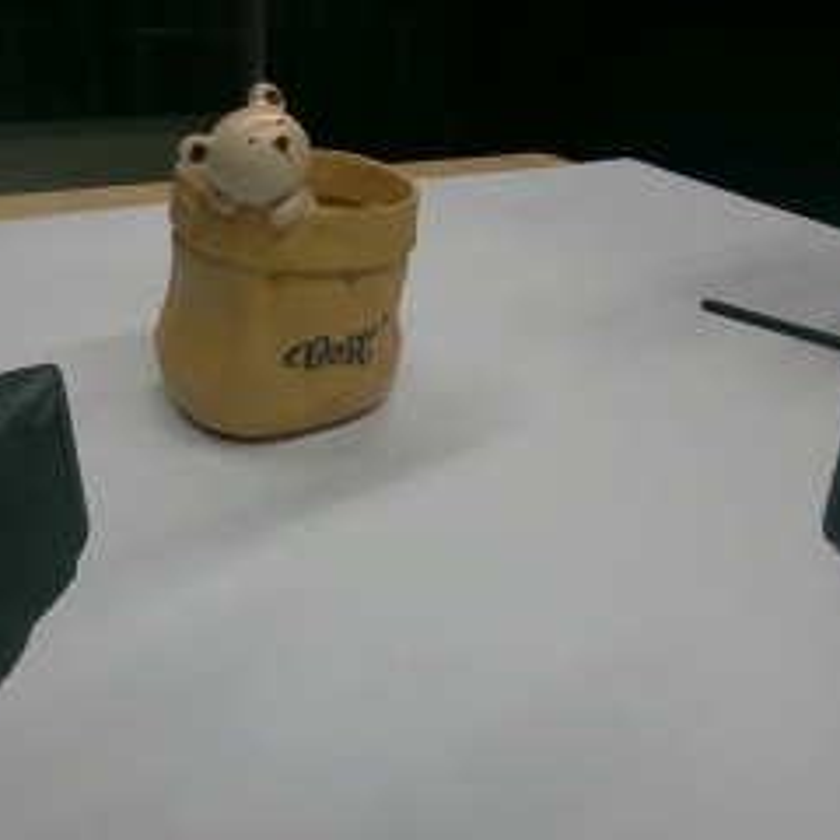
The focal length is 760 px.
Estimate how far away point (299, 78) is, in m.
2.358
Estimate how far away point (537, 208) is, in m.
0.527
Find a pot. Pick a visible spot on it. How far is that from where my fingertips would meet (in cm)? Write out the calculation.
Where the fingertips would meet: at (436, 387), depth ≈ 10.8 cm
Pot: at (285, 299), depth ≈ 22.2 cm
Ahead = object depth − fingertip depth = 22.2 − 10.8 = 11.4 cm
Right of the fingertips ≈ -3.9 cm
Down from the fingertips ≈ -3.1 cm
Straight-line distance = √(ahead² + right² + down²) = √(11.4² + (-3.9)² + (-3.1)²) = 12.4 cm
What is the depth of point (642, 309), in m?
0.392
